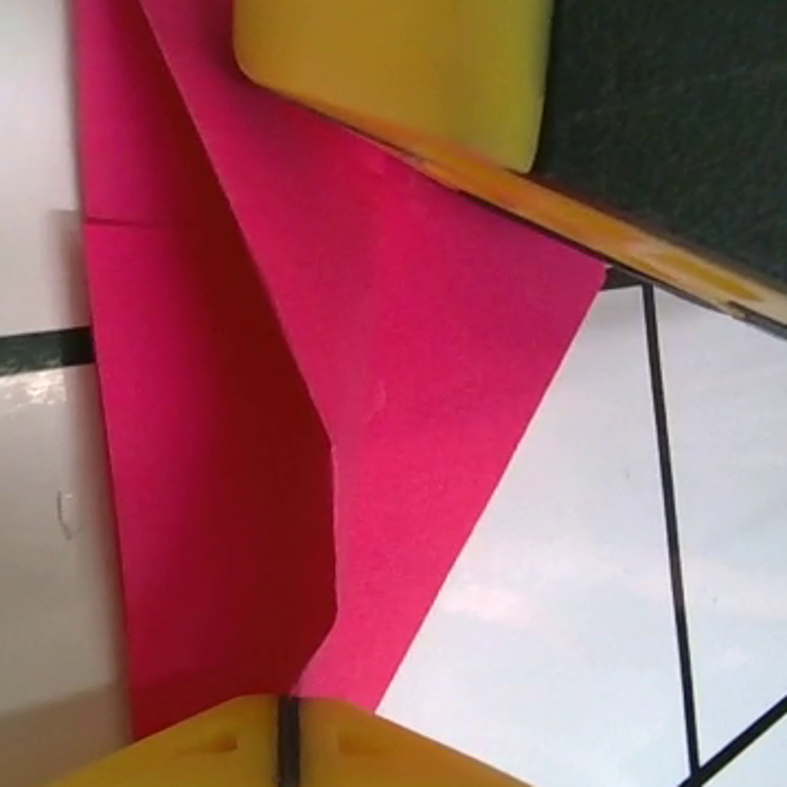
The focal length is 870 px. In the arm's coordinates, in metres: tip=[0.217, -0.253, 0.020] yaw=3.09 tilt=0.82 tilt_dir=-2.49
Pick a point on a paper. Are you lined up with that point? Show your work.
Paper: pixel (237, 465)
Where the gripper would land if it went straight down: (223, 715)
Error right in the picture: about 0.000 m
Error up in the picture: about 0.029 m
Picture right, in the arm's axes = (cos(yaw), sin(yaw)) = (cos(3.09), sin(3.09)) = (-0.999, 0.052)
Picture up, in the arm's axes = (-sin(yaw), cos(yaw)) = (-0.052, -0.999)
Move = error right * picture right + error up * picture up = 0.000 * (-0.999, 0.052) + 0.029 * (-0.052, -0.999) = (-0.002, -0.029) m
Goal = tip + move = (0.217, -0.253) + (-0.002, -0.029) = (0.215, -0.282) m
Length of the move = sqrt((-0.002)^2 + (-0.029)^2) = 0.029 m
Lined up (within 0.02 m)? 0.029 >= 0.02, so no
